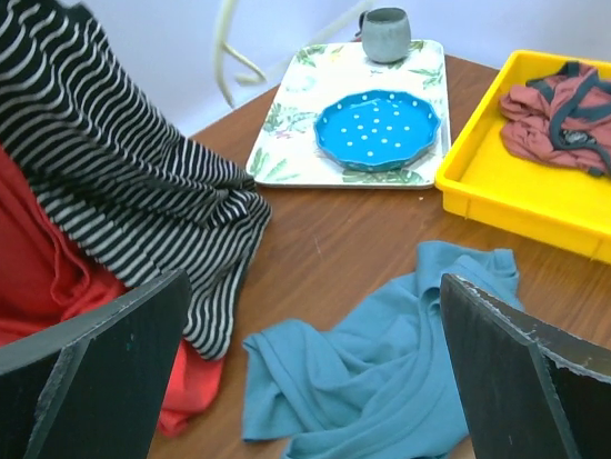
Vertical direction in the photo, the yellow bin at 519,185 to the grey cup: up.
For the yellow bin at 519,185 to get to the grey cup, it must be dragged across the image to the left.
